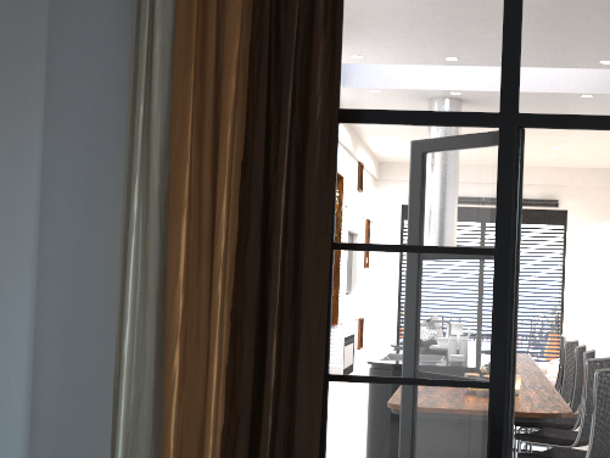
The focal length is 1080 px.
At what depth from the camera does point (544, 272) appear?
16.5 metres

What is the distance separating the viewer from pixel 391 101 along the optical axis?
4216mm

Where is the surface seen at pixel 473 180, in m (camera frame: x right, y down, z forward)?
(0.65, -0.19, 4.15)

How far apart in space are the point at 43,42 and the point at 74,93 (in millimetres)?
221

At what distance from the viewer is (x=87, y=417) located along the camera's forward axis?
4118 mm

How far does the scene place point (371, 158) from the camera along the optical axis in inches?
166

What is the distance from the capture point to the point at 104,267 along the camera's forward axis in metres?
4.14

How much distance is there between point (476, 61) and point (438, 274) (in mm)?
839

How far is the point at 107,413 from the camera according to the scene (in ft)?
13.5

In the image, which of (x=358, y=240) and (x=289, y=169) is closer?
(x=289, y=169)

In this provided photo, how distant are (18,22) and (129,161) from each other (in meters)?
0.62

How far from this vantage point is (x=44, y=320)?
13.7 ft

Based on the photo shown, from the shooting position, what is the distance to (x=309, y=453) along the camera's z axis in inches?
148

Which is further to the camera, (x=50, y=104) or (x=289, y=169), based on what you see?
(x=50, y=104)

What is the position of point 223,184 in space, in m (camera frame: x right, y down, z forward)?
(-0.29, -0.16, 3.96)

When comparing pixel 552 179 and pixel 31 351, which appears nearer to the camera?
pixel 31 351

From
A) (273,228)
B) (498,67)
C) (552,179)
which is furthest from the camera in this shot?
(552,179)

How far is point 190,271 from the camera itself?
4.01 m

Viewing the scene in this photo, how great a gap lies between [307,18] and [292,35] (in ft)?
0.33

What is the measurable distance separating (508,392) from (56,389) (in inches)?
67.5

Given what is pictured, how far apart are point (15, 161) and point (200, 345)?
93 cm

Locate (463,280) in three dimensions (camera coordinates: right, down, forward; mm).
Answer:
(612, 200, 4134)

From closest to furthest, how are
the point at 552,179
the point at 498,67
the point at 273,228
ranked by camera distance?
1. the point at 273,228
2. the point at 498,67
3. the point at 552,179
